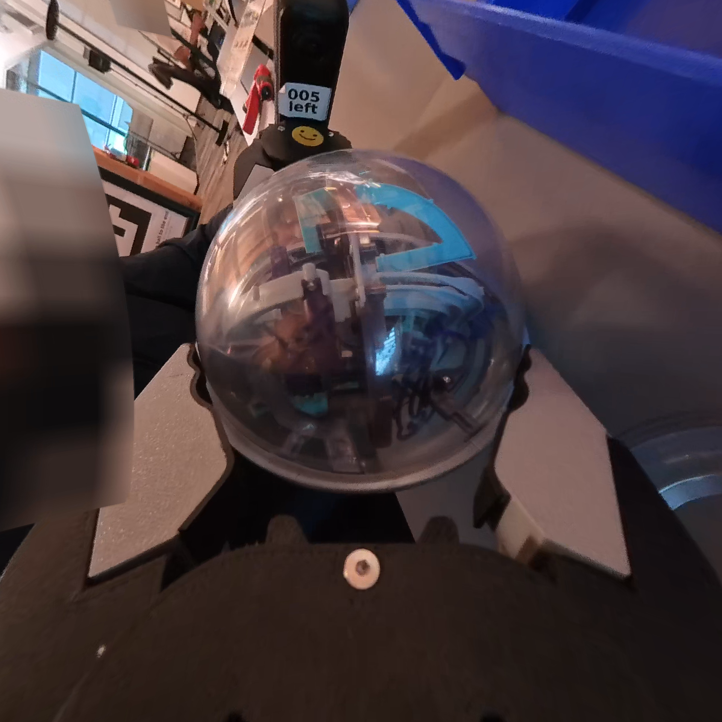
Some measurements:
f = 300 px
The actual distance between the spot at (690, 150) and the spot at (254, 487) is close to 16 inches.
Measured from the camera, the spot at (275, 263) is 4 inches away.
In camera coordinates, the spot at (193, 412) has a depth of 3 inches.
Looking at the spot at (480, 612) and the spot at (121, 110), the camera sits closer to the spot at (480, 612).
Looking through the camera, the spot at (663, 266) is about 6 inches away.
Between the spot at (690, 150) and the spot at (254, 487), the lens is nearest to the spot at (690, 150).
